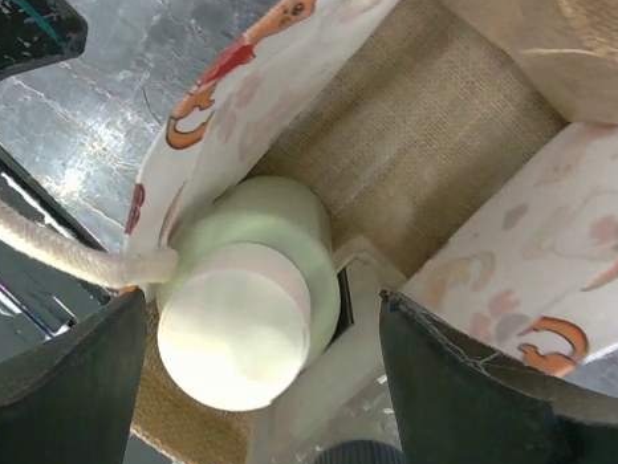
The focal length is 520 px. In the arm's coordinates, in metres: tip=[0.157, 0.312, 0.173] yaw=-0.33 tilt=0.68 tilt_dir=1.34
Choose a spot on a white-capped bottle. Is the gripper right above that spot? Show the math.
White-capped bottle: pixel (228, 355)
Going straight down, the gripper lands at: (263, 303)
Offset right in the picture ≈ -0.010 m
Offset up in the picture ≈ -0.017 m
Picture right, in the arm's axes = (cos(yaw), sin(yaw)) = (cos(-0.33), sin(-0.33)) = (0.946, -0.324)
Picture up, in the arm's axes = (-sin(yaw), cos(yaw)) = (0.324, 0.946)
Move = offset right × picture right + offset up × picture up = -0.010 × (0.946, -0.324) + (-0.017) × (0.324, 0.946) = (-0.015, -0.013) m
Goal = tip + move = (0.157, 0.312) + (-0.015, -0.013) = (0.142, 0.299) m
Distance to move = √((-0.015)² + (-0.013)²) = 0.01985 m
Lined up (within 0.02 m)? 0.01985 < 0.02, so yes
